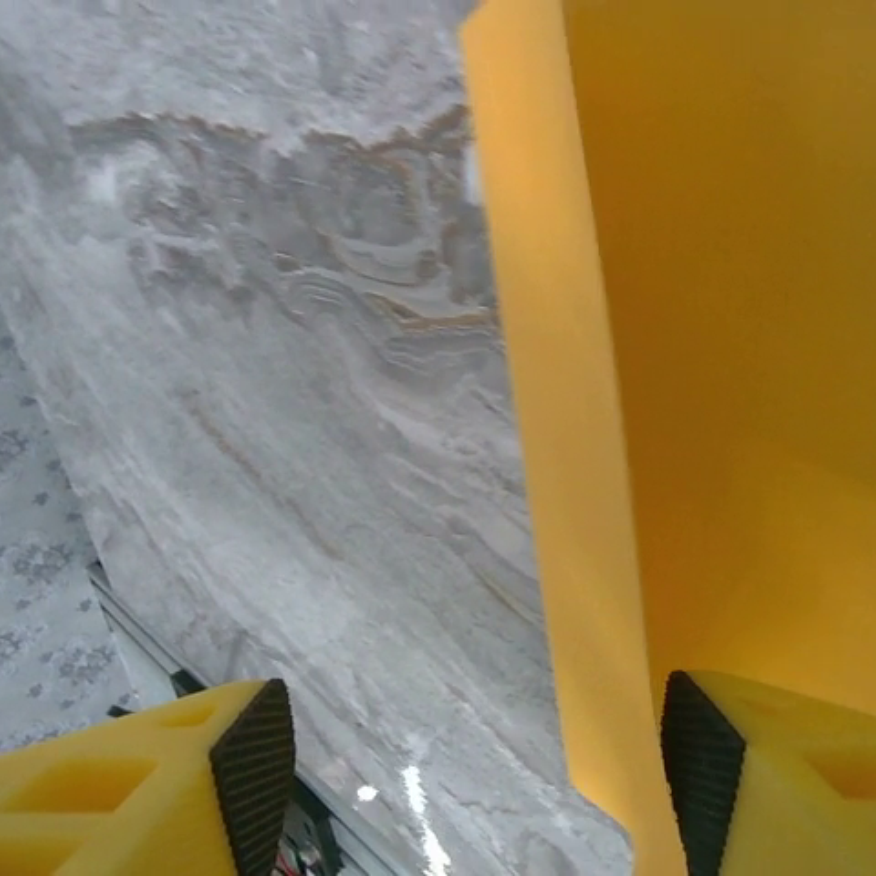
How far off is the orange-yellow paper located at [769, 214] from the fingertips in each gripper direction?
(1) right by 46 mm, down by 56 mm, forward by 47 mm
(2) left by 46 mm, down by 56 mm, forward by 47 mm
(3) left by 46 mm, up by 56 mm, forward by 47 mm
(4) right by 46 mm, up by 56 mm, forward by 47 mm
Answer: 4
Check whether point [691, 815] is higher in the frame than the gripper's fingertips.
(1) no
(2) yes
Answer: 1
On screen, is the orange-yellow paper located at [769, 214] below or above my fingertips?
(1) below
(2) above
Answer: 2
